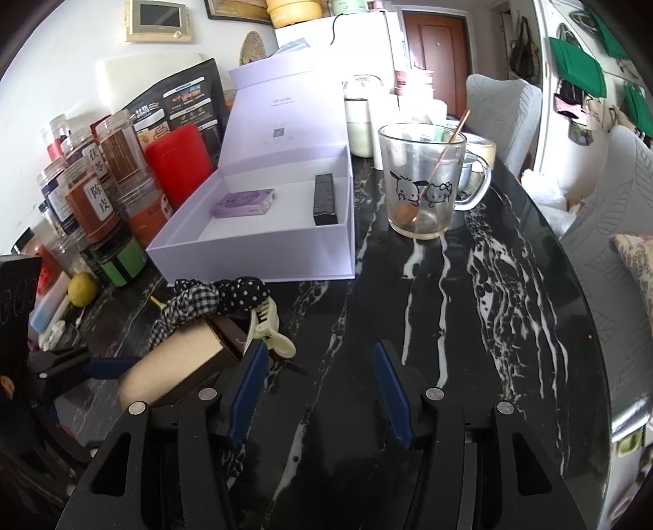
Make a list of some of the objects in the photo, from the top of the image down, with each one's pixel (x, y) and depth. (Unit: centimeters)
- white gift box: [286, 127], 35.9 cm
- red plastic container: [180, 160], 31.2 cm
- clear glass mug: [422, 169], 18.7 cm
- purple small box: [257, 202], 32.8 cm
- plastic spice jar: [147, 209], 28.9 cm
- wooden spoon: [407, 212], 22.9 cm
- black small box: [324, 213], 27.4 cm
- plastic spice jar: [120, 256], 26.4 cm
- black polka dot scrunchie: [193, 299], 16.3 cm
- brown cardboard box: [191, 358], 14.8 cm

